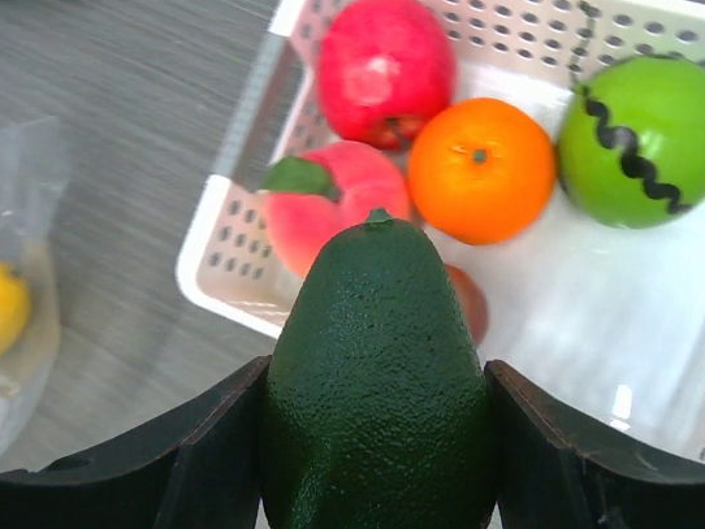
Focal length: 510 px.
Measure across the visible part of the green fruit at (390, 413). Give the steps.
True size ~ 5.3 cm
Opposite edges: (262, 413), (492, 413)
Size in the image = 492 - 262 = 230 px
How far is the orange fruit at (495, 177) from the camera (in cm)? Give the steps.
True size ~ 7.5 cm
Opposite edges: (416, 138), (546, 203)
Size in the image = sqrt((546 - 416)**2 + (203 - 138)**2) = 145 px
Depth = focal length * true size / size in the image = 510 * 7.5 / 145 = 26.4 cm
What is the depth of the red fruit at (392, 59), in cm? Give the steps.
True size ~ 7.6 cm
Opposite edges: (327, 121), (436, 20)
Size in the image = sqrt((436 - 327)**2 + (121 - 20)**2) = 149 px
Depth = focal length * true size / size in the image = 510 * 7.6 / 149 = 26.0 cm
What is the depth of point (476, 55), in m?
0.306
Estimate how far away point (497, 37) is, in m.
0.287
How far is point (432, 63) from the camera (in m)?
0.262
